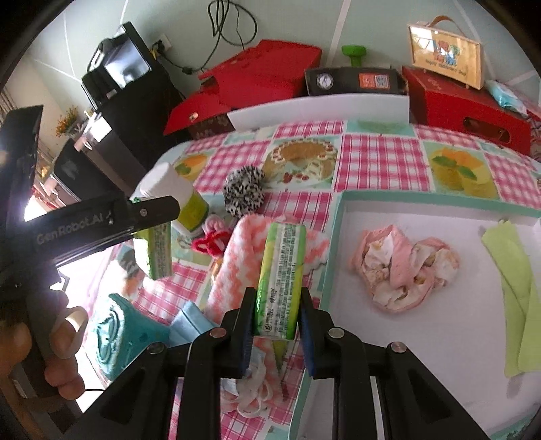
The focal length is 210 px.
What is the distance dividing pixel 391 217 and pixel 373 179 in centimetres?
6.1

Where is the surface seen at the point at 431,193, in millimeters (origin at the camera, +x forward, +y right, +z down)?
(156, 152, -44)

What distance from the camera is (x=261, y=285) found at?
0.337ft

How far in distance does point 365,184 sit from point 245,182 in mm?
144

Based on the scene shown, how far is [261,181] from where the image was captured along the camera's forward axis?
0.927 feet

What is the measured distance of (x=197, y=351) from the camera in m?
0.065

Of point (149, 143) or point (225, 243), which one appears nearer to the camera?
point (225, 243)

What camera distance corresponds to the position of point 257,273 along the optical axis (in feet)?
0.595

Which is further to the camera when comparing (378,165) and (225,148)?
(225,148)

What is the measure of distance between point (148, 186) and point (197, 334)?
17.2 cm

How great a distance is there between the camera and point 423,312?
0.132 m

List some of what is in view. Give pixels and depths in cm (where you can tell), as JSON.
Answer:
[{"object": "crumpled pink cloth", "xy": [402, 267], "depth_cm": 13.1}, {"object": "teal-rimmed tray", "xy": [338, 217], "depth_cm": 18.2}, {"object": "pink-and-white zigzag cloth", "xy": [243, 254], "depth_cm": 18.5}, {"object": "folded lime cloth", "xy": [514, 281]}]

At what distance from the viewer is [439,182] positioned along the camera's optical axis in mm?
187

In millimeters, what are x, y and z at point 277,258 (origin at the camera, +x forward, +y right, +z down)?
(107, 2, 10)

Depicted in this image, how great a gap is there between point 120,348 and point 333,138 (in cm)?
36.6

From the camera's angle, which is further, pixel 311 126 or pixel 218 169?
pixel 218 169

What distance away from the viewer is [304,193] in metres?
0.249

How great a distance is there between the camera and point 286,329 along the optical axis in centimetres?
9.6
